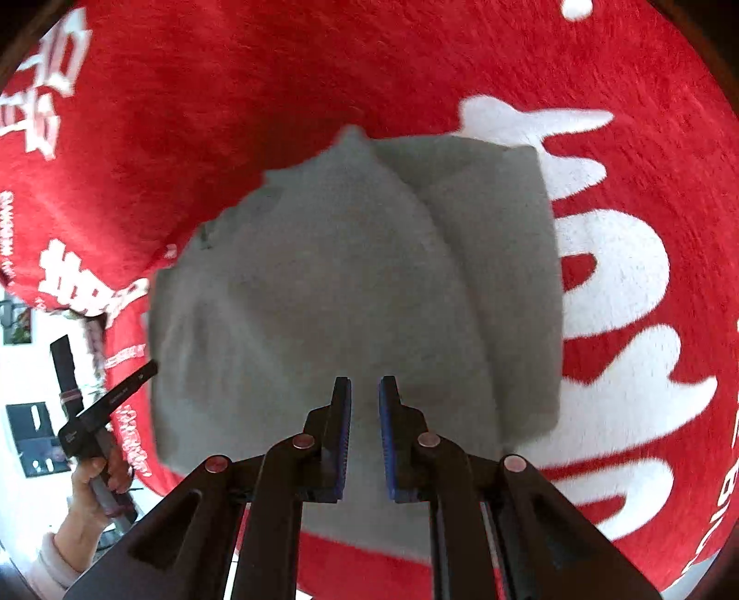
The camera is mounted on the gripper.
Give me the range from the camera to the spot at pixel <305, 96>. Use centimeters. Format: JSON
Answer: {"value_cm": 15.7}
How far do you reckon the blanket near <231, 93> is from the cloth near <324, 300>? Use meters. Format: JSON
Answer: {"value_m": 0.162}
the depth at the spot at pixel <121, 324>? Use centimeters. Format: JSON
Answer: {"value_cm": 51.3}
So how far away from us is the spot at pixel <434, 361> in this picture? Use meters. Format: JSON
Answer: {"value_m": 0.136}
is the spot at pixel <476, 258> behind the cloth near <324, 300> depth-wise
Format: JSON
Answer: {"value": false}
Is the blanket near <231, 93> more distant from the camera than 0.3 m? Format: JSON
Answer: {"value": false}
